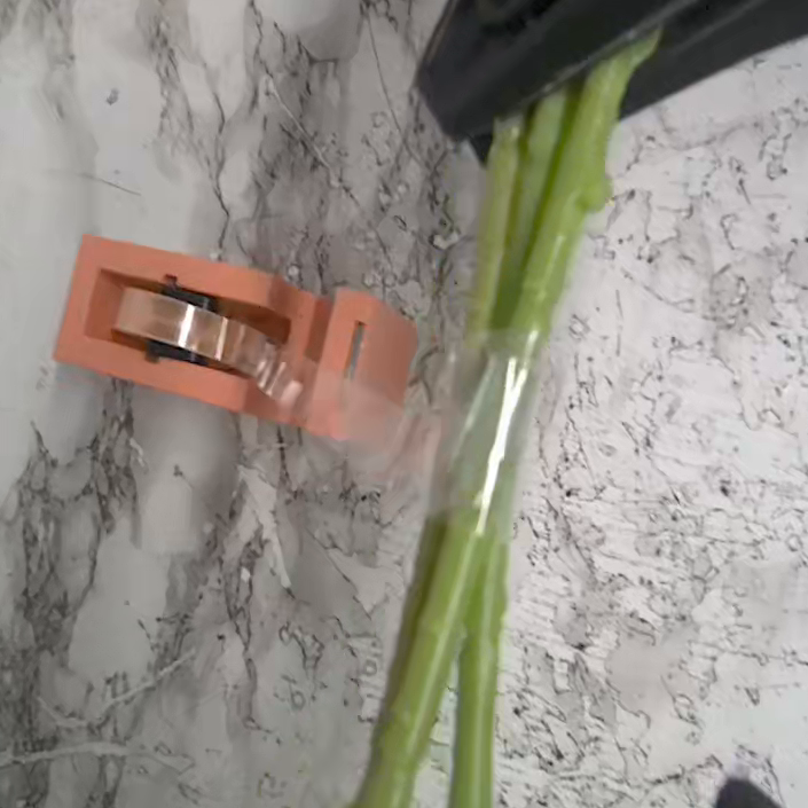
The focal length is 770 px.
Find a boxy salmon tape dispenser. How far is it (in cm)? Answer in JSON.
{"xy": [92, 320], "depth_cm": 26.2}
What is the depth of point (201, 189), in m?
0.31
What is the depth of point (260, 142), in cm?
30.8
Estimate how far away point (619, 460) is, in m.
0.25
